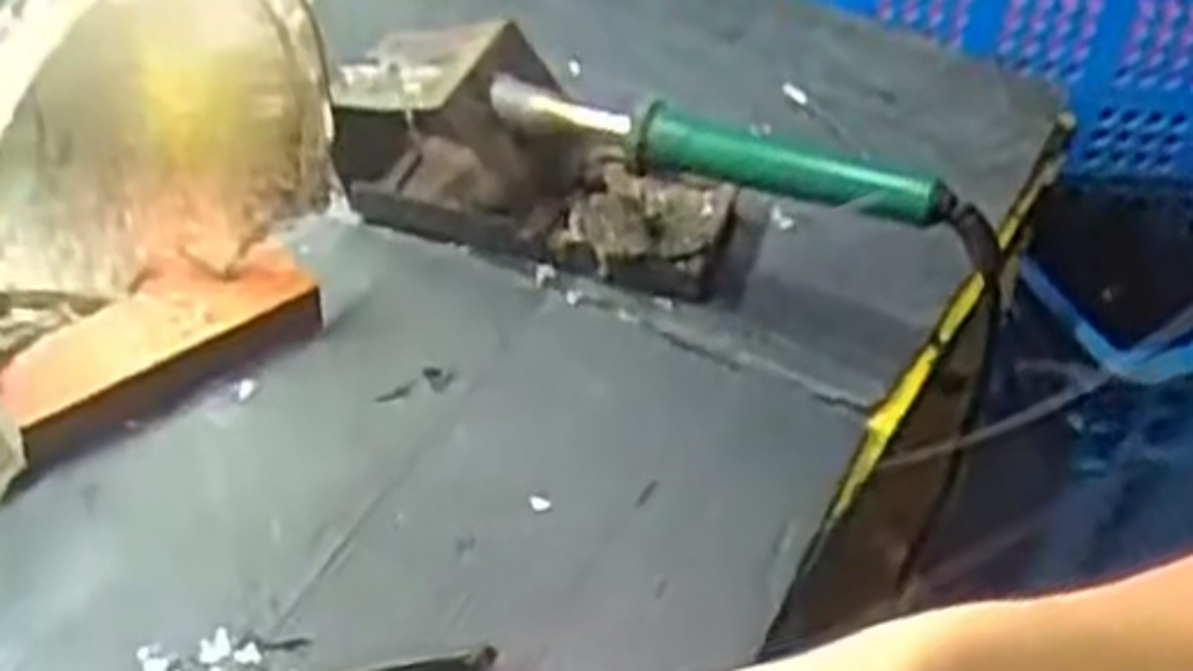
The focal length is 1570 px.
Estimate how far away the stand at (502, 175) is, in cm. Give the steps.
Endpoints: (333, 98), (737, 203)
Real span ≈ 17.6 cm
Span in the image = √((737 − 333)² + (203 − 98)²) = 417 px
Distance = focal length × real span / span in the image = 1570 × 17.6 / 417 = 66.3 cm
